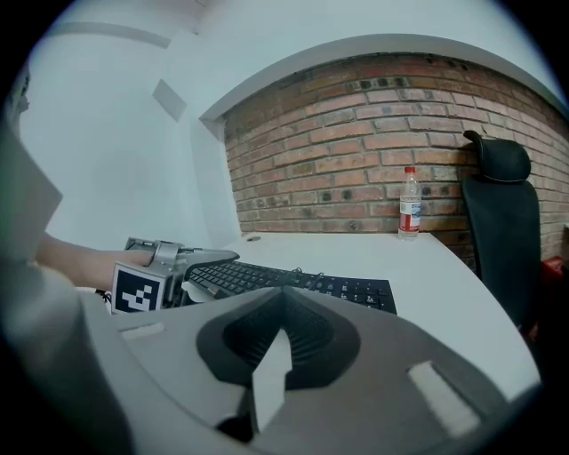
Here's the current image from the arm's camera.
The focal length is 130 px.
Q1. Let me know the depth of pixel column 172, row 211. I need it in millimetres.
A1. 635

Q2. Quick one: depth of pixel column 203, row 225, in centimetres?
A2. 66

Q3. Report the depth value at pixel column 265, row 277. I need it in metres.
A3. 0.27

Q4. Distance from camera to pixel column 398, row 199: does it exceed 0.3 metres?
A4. Yes.

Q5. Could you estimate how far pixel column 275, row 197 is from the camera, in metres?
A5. 0.65

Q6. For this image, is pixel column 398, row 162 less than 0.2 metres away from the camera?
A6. No.

